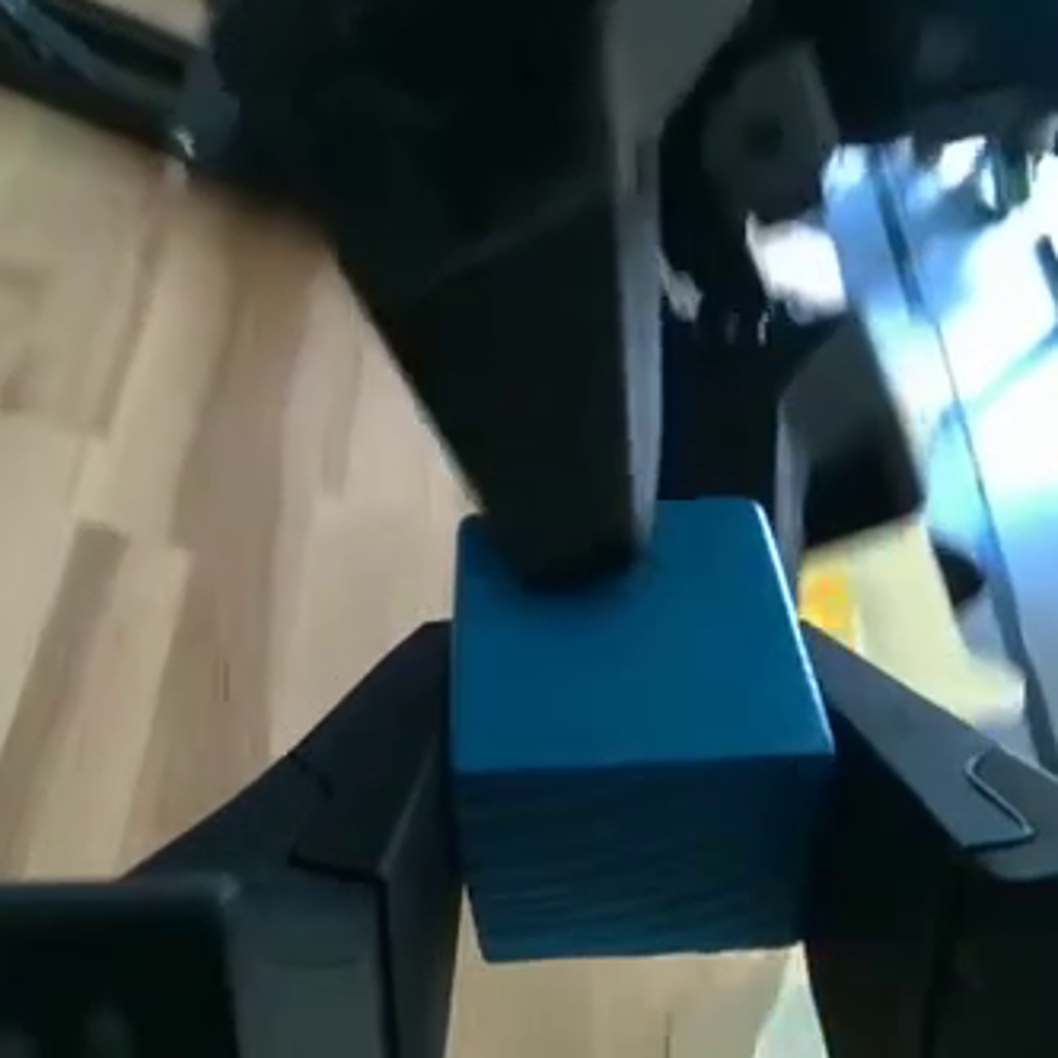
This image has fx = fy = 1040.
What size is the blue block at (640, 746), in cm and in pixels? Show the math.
Real span ≈ 3.3 cm
Endpoints: (634, 564), (648, 955)
Apparent span = √((648 − 634)² + (955 − 564)²) = 391 px
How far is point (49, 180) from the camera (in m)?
0.481
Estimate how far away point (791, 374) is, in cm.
15.0
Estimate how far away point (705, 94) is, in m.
0.154
